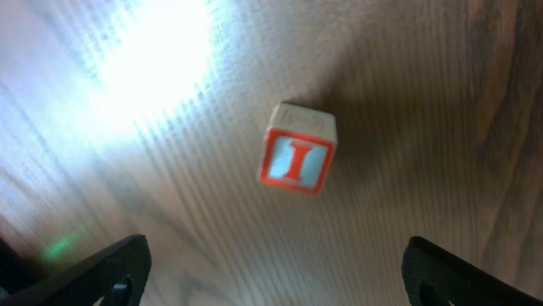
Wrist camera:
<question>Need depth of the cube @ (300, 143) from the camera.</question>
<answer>11.8 cm.</answer>
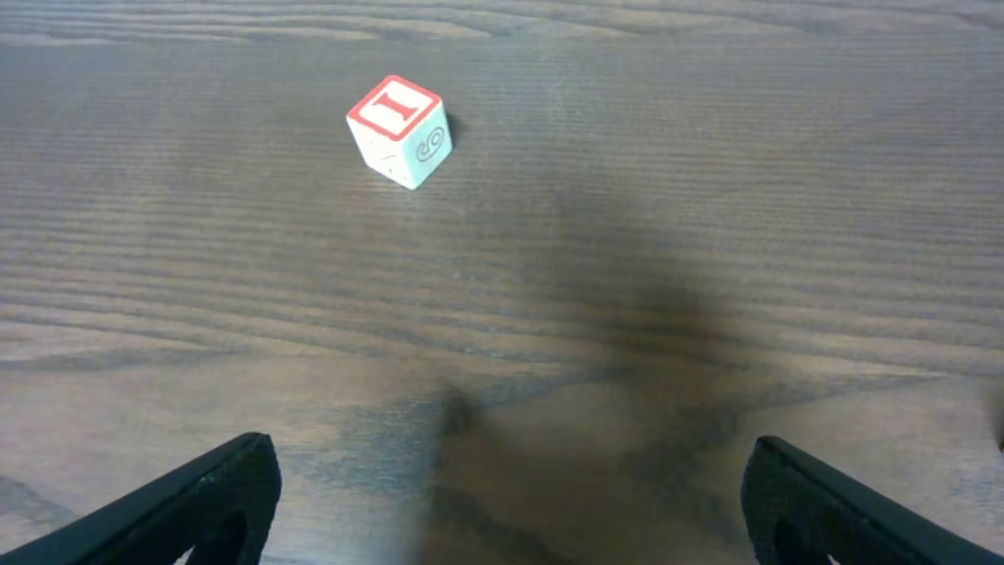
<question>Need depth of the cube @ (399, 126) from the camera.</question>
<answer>20.5 cm.</answer>
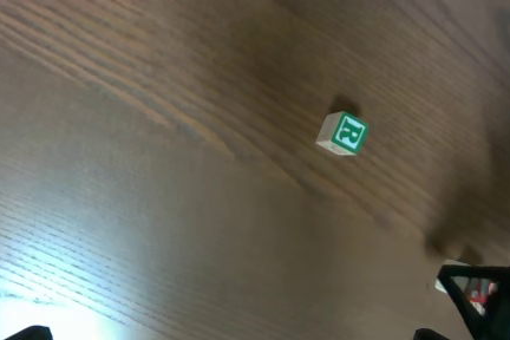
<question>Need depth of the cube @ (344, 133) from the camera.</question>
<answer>34.0 cm.</answer>
